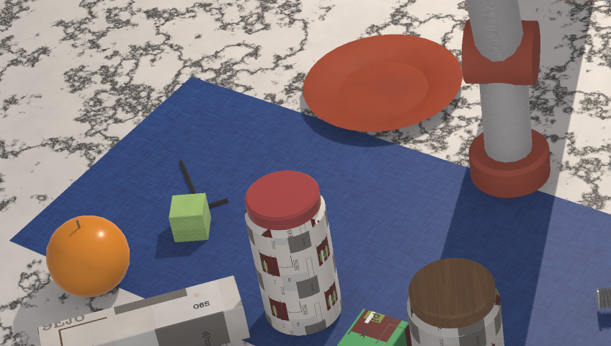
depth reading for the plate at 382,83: 1.75 metres
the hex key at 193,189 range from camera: 1.66 metres
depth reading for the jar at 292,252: 1.41 metres
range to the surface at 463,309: 1.32 metres
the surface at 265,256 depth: 1.42 metres
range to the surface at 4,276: 1.60 metres
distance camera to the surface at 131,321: 1.47 metres
